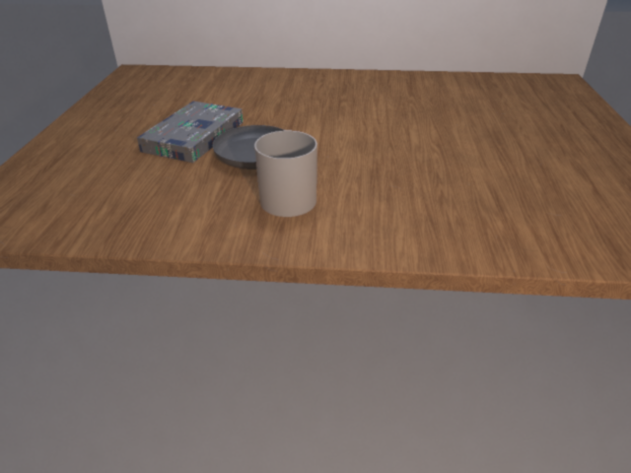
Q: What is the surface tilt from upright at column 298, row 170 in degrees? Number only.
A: 0
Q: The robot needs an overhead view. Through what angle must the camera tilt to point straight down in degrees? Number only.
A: 53
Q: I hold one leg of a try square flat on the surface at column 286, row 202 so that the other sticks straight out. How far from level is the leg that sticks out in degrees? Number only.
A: 1
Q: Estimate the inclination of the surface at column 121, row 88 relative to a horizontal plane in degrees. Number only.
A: 0
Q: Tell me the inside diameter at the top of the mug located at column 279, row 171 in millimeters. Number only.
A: 85
